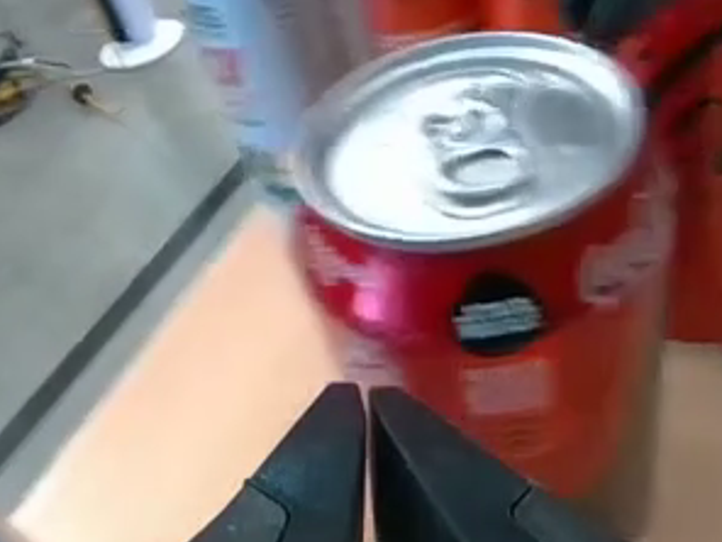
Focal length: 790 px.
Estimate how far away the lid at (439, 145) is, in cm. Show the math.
True size ≈ 5.4 cm
Opposite edges: (295, 170), (642, 112)
Size in pixels = √((642 − 295)² + (170 − 112)²) = 352 px
Depth = focal length × true size / size in pixels = 790 × 5.4 / 352 = 12.1 cm
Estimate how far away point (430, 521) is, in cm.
7.3
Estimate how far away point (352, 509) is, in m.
0.070
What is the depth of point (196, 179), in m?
2.111
